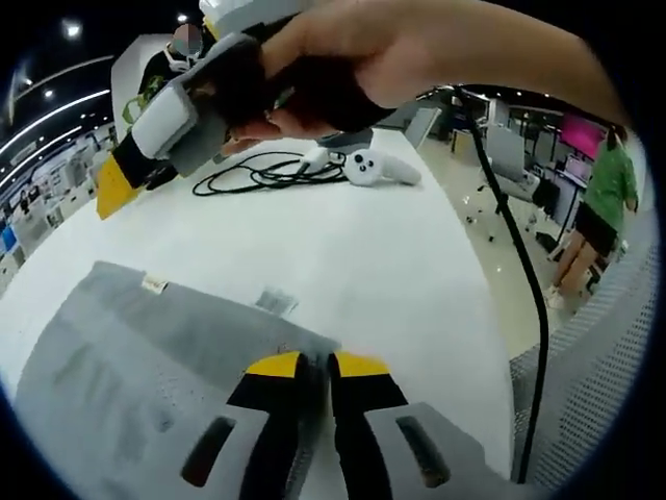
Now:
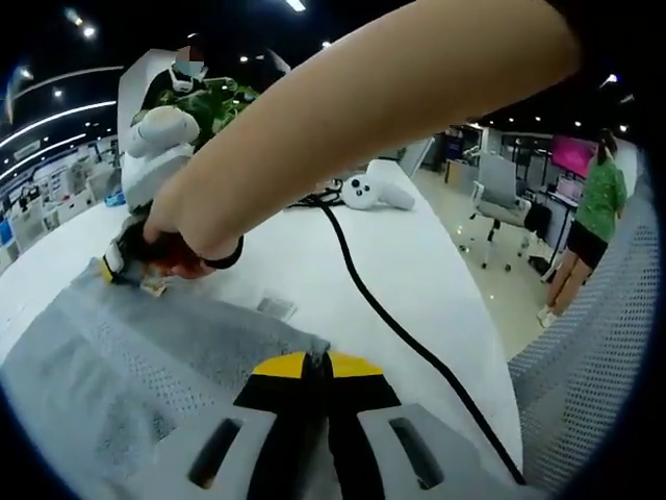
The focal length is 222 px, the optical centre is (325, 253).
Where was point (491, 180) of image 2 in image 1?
[499, 153]
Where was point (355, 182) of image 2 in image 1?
[358, 158]
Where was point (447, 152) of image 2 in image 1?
[454, 122]
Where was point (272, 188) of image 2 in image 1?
moved
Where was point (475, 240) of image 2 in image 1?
[482, 212]
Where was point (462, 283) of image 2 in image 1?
[470, 270]
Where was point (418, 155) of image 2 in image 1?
[425, 126]
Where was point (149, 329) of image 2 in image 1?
[152, 331]
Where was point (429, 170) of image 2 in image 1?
[435, 139]
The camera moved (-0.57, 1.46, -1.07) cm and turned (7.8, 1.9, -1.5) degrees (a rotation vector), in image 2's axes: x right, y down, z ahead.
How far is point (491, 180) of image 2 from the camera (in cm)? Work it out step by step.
Match in image 1: (499, 153)
Lens distortion: too large to triangulate
Depth ≈ 173.4 cm
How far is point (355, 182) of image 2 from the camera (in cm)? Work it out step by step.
Match in image 1: (358, 158)
Lens distortion: too large to triangulate
Depth ≈ 37.3 cm
